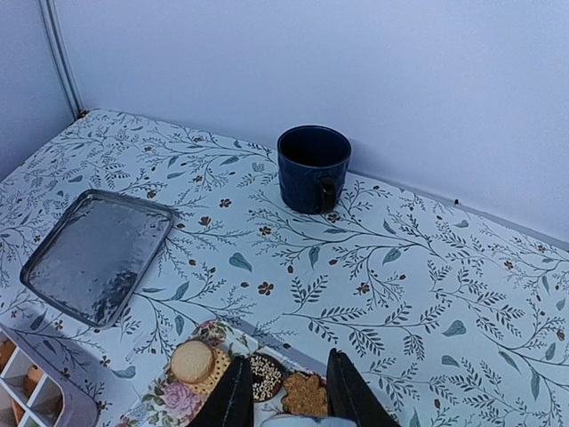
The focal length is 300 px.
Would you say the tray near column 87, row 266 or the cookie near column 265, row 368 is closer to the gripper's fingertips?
the cookie

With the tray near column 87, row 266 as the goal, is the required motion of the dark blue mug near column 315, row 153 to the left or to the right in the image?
left

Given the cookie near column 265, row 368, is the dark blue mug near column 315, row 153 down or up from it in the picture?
up

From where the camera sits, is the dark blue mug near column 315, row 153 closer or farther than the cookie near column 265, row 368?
farther

